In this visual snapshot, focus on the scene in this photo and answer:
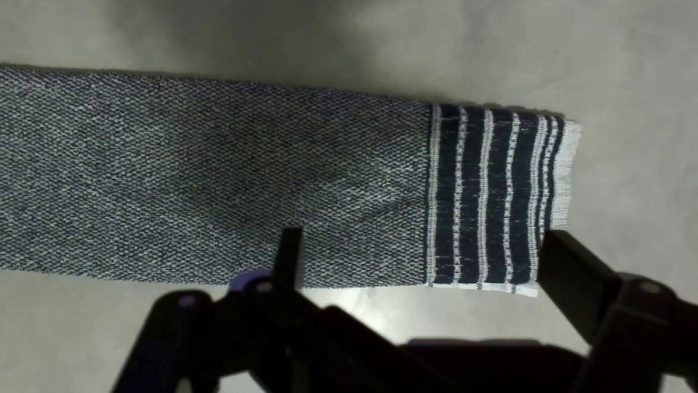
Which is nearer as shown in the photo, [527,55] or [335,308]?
[335,308]

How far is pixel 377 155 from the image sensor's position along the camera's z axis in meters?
0.320

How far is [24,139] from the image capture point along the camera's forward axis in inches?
12.24

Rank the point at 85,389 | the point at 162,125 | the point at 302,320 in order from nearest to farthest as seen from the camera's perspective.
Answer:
1. the point at 302,320
2. the point at 162,125
3. the point at 85,389

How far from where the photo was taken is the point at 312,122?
0.317 meters

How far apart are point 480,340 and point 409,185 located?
141 millimetres

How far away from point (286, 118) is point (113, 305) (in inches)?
7.68

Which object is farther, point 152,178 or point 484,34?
point 484,34

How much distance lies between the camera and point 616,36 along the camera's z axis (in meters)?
0.346

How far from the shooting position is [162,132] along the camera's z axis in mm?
313

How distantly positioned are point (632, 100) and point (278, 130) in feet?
0.919

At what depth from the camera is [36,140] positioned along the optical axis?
31.1 cm

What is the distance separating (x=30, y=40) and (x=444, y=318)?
1.252 feet

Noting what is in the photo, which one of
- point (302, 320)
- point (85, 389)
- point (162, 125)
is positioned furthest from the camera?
point (85, 389)

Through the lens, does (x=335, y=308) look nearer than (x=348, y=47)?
Yes

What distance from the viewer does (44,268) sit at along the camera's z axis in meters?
0.317

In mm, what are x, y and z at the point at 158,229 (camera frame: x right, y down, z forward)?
(-140, 24, 318)

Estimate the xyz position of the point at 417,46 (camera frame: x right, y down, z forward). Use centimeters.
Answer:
(5.3, -11.6, 33.8)

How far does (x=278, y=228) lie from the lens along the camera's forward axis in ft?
1.057

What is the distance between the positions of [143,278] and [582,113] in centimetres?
36.0

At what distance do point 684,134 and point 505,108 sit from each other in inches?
5.82

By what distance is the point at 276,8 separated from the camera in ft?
1.085

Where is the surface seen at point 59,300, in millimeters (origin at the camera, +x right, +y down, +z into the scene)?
(-221, 79, 331)
